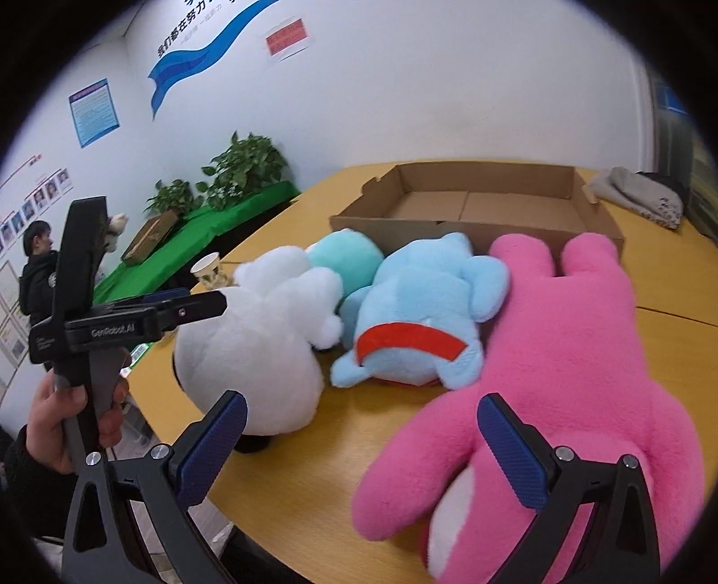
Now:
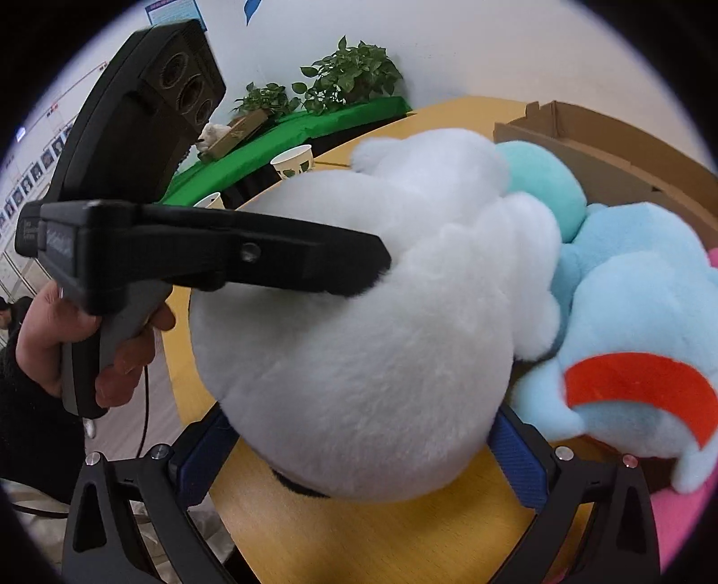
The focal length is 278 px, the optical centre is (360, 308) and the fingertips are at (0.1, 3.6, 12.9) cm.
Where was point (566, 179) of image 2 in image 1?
[360, 247]
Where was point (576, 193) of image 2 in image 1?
[368, 253]
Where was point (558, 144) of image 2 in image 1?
[367, 220]
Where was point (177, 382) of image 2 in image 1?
[155, 415]
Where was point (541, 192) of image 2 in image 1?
[339, 261]
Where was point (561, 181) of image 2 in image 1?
[355, 250]
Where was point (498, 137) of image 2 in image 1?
[330, 228]
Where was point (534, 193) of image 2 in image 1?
[328, 265]
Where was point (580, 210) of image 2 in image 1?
[374, 262]
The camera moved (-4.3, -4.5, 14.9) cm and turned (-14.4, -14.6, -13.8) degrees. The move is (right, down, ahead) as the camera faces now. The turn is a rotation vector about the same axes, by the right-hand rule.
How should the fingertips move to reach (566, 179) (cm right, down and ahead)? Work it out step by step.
Match in image 1: (360, 247)
Lens distortion: too large to triangulate
Depth by eye ≈ 13.4 cm
Right of the camera ≈ 14.0 cm
Down from the camera ≈ -8.7 cm
Offset = (right, down, depth) - fingertips = (14.0, -8.7, 13.4) - (0.1, 3.6, 12.9) = (13.9, -12.3, 0.5) cm
Would the fingertips close on that exact spot? no
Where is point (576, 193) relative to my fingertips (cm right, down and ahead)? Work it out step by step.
Match in image 1: (368, 253)
Lens distortion: too large to triangulate
Depth by eye ≈ 13.4 cm
Right of the camera ≈ 14.7 cm
Down from the camera ≈ -7.8 cm
Offset = (right, down, depth) - fingertips = (14.7, -7.8, 13.4) - (0.1, 3.6, 12.9) = (14.6, -11.4, 0.5) cm
Would the fingertips close on that exact spot? no
